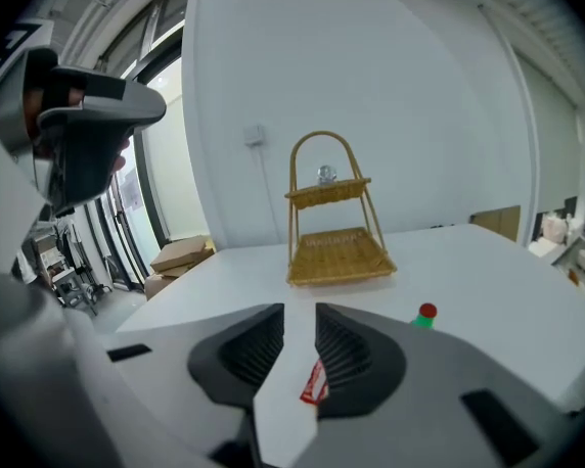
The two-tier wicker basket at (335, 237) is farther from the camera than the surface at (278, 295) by 13 cm.
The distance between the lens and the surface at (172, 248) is 74 cm.
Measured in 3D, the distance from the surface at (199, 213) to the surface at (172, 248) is 53 cm.
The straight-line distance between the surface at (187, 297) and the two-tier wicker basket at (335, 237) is 50 cm.
